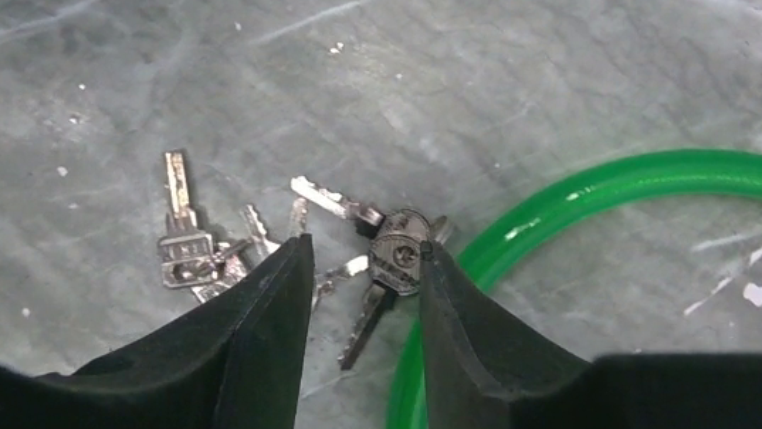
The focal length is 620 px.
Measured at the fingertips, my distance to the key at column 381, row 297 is 0.04 m.
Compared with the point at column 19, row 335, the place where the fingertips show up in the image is higher.
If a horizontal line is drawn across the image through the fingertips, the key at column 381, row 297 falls below it.
